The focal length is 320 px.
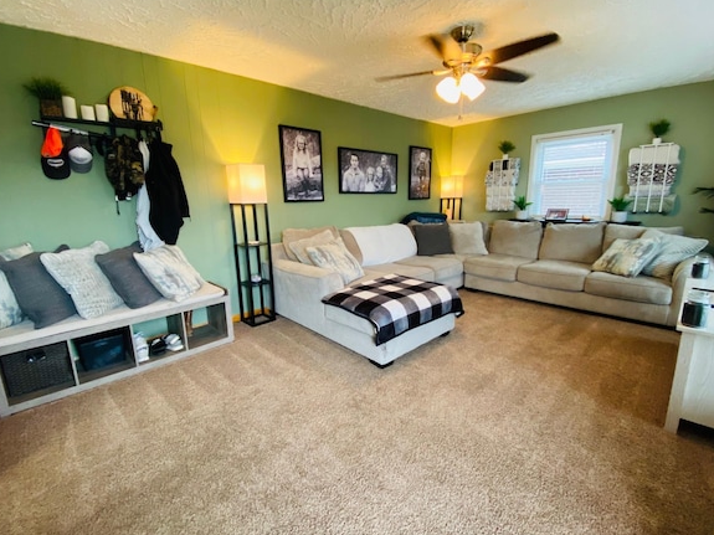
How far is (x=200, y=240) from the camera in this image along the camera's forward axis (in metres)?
3.15

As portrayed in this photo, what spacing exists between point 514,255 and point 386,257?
176cm

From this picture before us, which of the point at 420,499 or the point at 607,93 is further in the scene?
the point at 607,93

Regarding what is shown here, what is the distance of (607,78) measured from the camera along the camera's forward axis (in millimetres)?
3324

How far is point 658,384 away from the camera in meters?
2.14

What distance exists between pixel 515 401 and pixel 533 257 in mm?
2730

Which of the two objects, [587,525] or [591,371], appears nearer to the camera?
[587,525]

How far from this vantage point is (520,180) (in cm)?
486

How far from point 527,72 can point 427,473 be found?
3.54 meters

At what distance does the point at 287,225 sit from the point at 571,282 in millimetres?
3154

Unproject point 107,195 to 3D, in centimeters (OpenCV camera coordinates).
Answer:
(-202, -58, 262)

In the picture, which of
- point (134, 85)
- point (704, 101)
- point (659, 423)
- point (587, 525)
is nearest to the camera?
point (587, 525)

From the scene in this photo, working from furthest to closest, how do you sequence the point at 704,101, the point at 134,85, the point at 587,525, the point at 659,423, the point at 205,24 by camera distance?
the point at 704,101 → the point at 134,85 → the point at 205,24 → the point at 659,423 → the point at 587,525

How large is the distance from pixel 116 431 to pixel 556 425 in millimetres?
2451

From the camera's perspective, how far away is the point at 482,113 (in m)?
4.69

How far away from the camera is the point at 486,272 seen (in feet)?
13.3

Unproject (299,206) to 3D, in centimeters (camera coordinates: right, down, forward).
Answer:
(-67, -72, 381)

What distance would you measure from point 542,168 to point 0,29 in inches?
222

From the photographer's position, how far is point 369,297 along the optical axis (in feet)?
8.32

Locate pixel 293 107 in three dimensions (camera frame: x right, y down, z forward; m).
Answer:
(-0.70, -1.78, 3.58)

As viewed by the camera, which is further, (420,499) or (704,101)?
(704,101)

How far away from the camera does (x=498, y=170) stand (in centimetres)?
496

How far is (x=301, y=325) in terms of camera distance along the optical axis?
323cm
